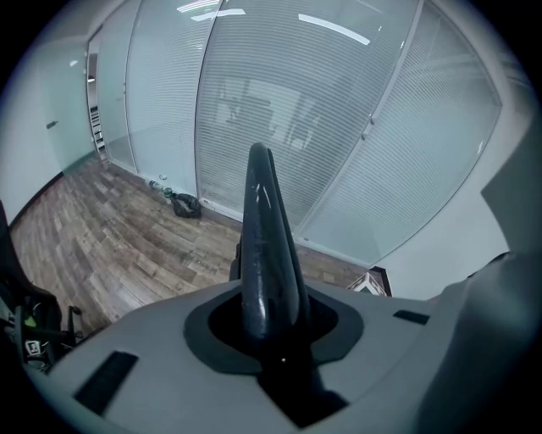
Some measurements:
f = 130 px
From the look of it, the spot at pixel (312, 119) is 63.9 centimetres from the camera.
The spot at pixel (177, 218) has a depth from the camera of 112.4 centimetres.
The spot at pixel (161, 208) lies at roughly 111.9 centimetres from the camera.
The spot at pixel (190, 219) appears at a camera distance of 117.1 centimetres.
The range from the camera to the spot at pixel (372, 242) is 113.9 centimetres.
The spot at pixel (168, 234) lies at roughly 99.0 centimetres from the camera.
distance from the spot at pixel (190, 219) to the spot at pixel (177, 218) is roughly 14.3 centimetres
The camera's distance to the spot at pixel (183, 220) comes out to 113.2 centimetres.
